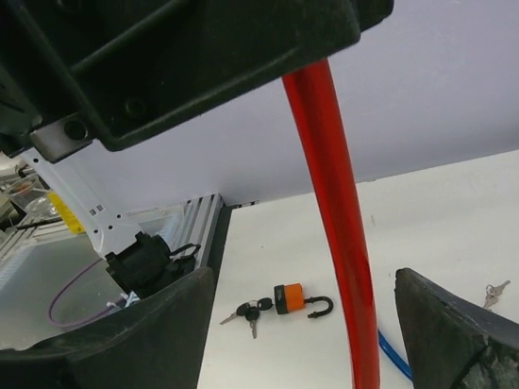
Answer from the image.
Q: What is the distance that the fingertips are from the key @ (243, 307)?
A: Distance is 44.4 centimetres.
Q: Should the jaws be shifted right to match up with the orange padlock? Yes or no?
A: No
Q: What's the along-axis gap between the gripper tips and the orange padlock?
A: I'd say 19.4 centimetres.
